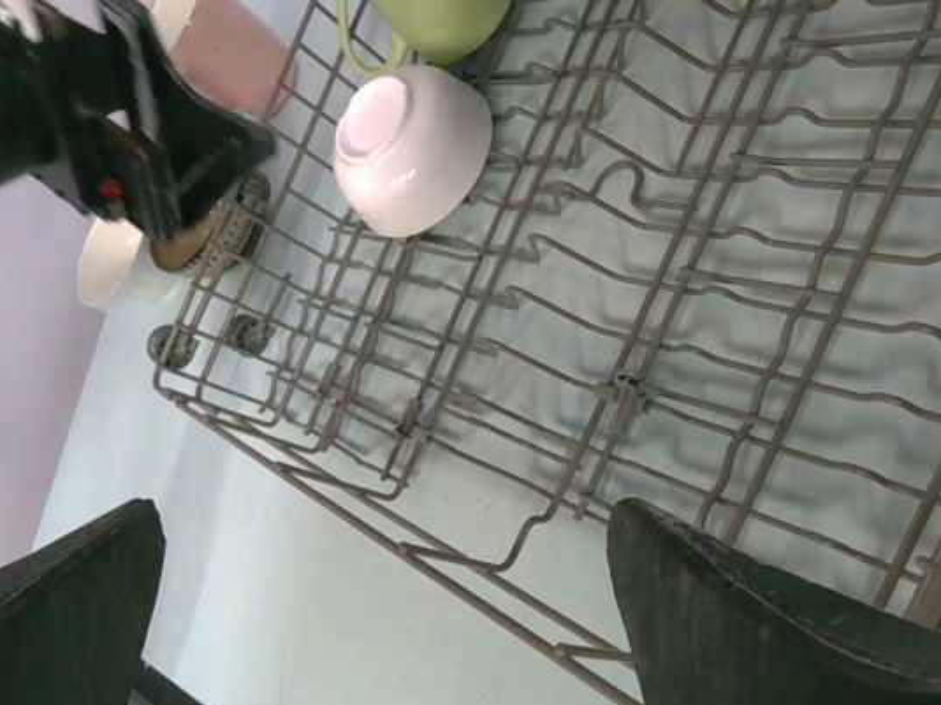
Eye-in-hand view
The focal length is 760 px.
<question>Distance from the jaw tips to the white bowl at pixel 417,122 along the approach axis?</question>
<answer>Around 34.2 cm forward.</answer>
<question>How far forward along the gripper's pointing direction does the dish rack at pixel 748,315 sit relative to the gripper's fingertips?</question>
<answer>About 17.1 cm, forward only.</answer>
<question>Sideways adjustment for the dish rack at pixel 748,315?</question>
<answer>Probably 16.4 cm to the right.</answer>
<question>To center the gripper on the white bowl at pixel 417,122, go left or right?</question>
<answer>Easy: right.</answer>
